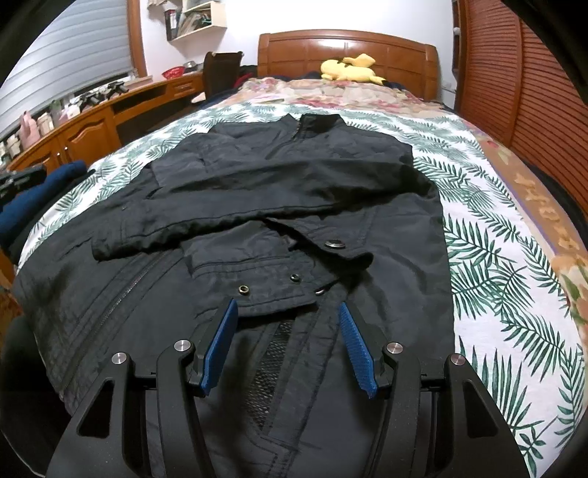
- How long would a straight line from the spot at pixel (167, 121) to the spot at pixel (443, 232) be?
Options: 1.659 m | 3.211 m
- 1.659 m
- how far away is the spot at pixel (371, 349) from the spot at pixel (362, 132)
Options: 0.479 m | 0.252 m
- 0.479 m
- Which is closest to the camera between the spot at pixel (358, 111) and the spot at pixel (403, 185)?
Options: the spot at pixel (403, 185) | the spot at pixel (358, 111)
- the spot at pixel (403, 185)
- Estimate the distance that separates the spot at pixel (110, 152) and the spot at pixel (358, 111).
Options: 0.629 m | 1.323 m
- 1.323 m
